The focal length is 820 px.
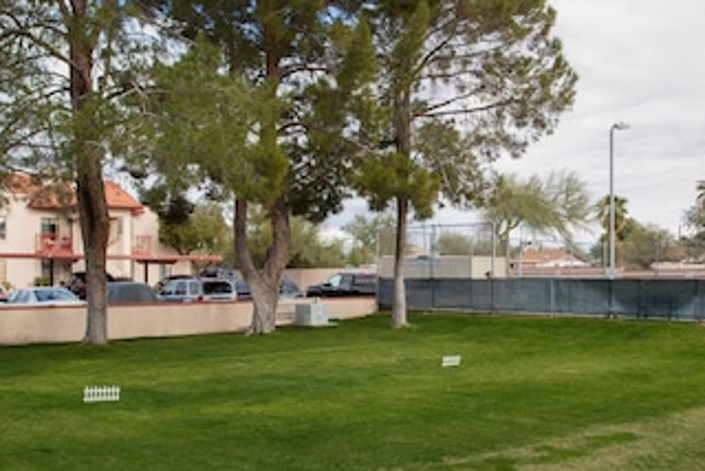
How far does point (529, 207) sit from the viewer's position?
173ft

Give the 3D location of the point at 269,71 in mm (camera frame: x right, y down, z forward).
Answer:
(-2290, -4583, 23796)

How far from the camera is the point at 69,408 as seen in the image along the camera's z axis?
11.6m

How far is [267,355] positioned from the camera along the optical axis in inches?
764

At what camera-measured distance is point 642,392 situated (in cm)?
1334

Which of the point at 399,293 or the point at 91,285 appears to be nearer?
the point at 91,285

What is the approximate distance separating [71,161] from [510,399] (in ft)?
34.1

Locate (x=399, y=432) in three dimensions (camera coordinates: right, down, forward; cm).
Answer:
(58, 242, 993)

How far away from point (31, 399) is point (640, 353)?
1417 cm

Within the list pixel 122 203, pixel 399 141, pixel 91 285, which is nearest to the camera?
pixel 91 285

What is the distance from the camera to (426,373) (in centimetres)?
1607

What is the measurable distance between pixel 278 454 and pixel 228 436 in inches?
46.6

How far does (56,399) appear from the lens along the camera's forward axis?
1238cm

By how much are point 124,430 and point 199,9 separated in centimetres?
1588

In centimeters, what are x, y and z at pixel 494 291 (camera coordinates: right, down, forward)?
(520, 207, 2974)

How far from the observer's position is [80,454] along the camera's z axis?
8.66m

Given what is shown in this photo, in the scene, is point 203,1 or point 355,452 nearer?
point 355,452

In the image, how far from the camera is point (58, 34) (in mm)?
18811

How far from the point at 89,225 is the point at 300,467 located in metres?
14.9

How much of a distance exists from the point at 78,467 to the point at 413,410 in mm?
4945

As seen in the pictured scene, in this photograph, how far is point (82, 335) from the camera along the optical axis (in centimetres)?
2325

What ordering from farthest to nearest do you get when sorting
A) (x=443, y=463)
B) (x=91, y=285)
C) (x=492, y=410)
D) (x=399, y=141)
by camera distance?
(x=399, y=141)
(x=91, y=285)
(x=492, y=410)
(x=443, y=463)

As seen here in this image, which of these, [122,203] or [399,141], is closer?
[399,141]
